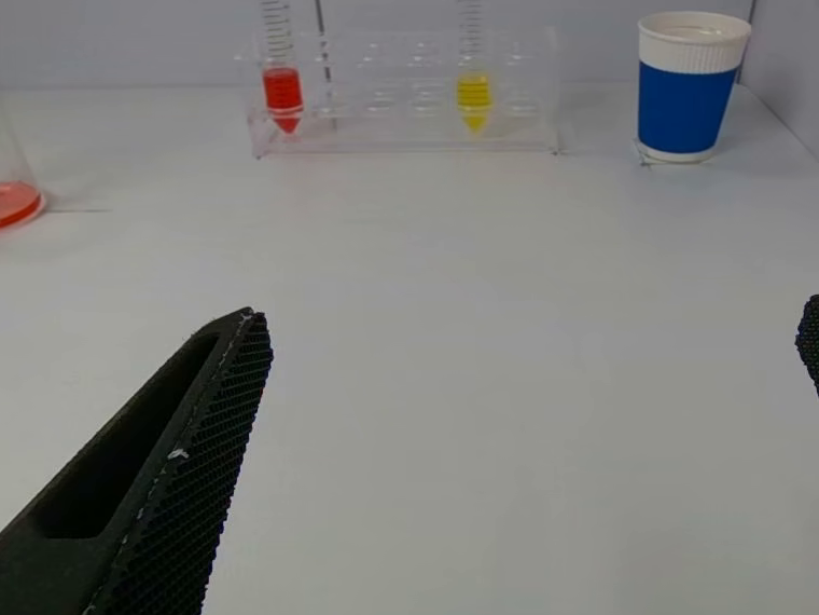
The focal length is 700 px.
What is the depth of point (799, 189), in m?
0.483
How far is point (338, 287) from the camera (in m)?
0.391
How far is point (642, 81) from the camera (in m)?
0.498
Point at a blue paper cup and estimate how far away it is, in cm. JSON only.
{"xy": [693, 43], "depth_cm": 45.7}
